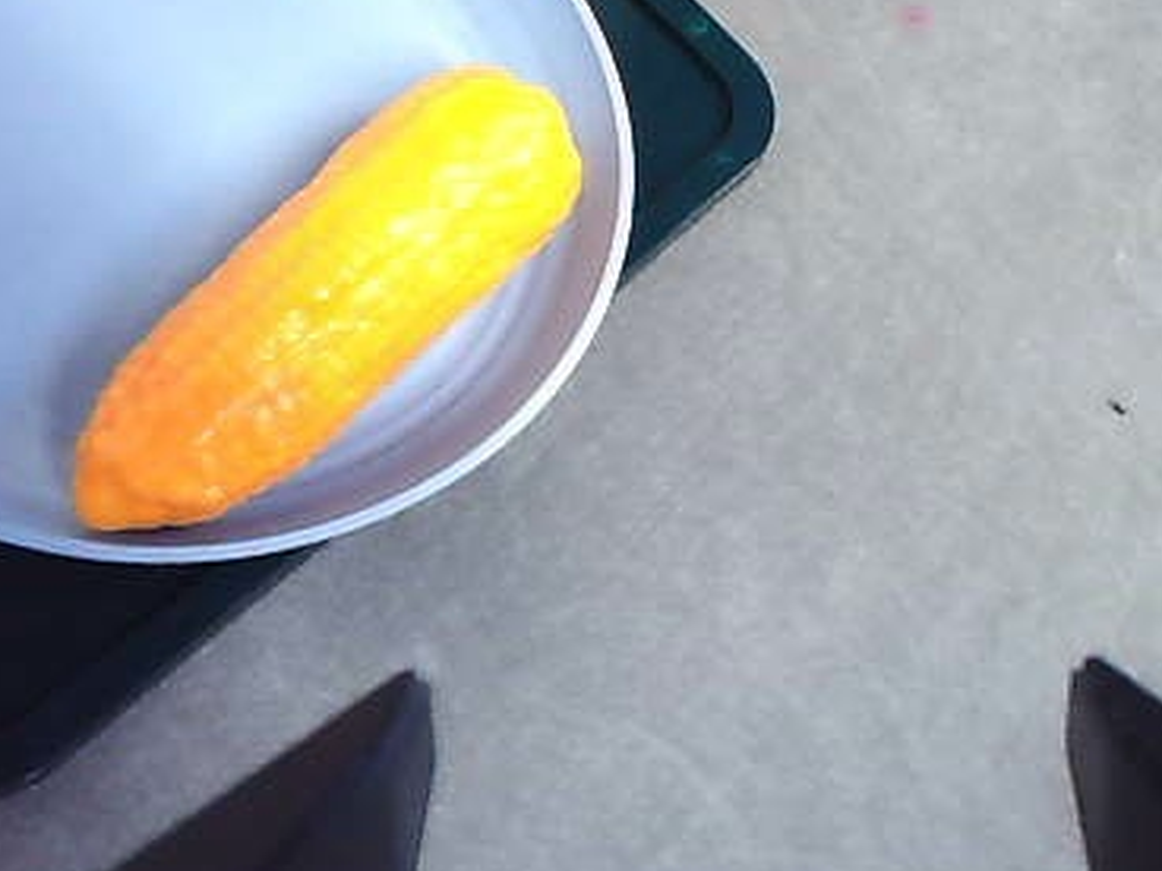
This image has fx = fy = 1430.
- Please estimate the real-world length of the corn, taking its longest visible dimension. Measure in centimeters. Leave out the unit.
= 13.4
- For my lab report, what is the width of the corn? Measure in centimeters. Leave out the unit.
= 4.2
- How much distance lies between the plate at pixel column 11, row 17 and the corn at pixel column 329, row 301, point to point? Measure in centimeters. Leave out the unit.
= 11.7
